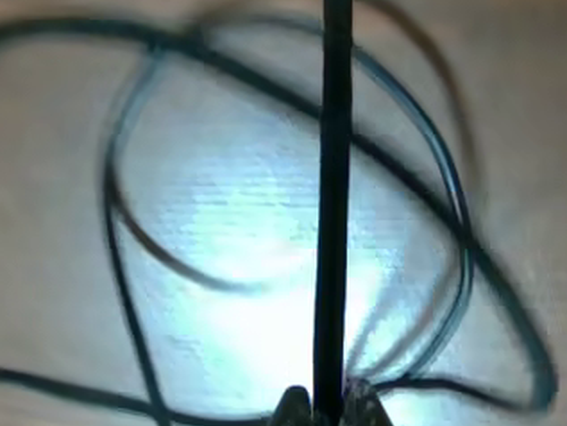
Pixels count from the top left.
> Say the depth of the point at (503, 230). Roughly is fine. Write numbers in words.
nineteen centimetres
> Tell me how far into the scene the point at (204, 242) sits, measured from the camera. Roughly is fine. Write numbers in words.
twenty-one centimetres
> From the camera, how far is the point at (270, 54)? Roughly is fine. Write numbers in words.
eighteen centimetres
